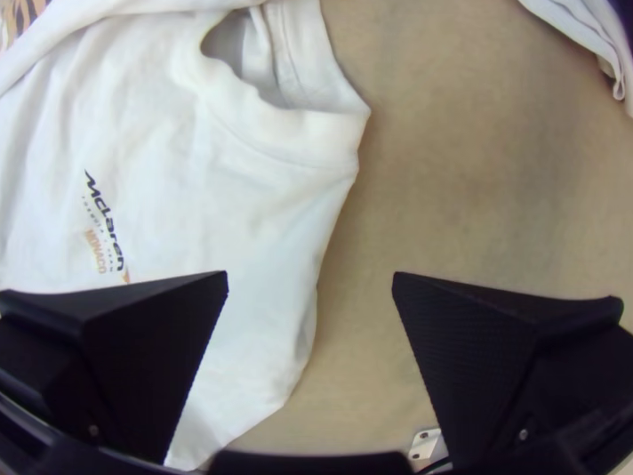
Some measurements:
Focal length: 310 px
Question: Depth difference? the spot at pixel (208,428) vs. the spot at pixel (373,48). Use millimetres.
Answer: 95 mm

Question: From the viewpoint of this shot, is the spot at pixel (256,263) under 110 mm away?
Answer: Nope

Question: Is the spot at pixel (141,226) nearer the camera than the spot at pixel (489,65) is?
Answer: Nope

